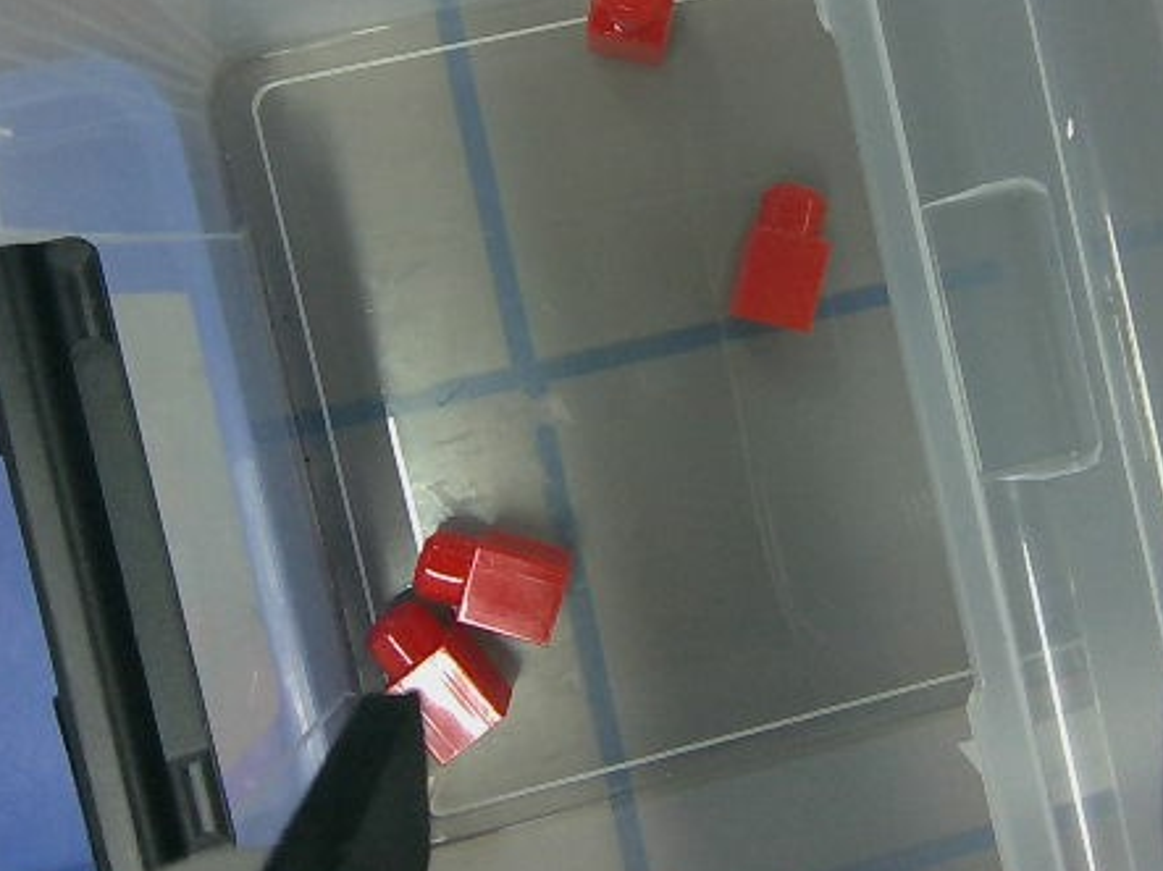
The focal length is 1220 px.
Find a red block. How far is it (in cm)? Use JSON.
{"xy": [505, 581], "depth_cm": 45.6}
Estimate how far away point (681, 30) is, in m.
0.499
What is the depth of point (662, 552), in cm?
49.7
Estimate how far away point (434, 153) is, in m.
0.491
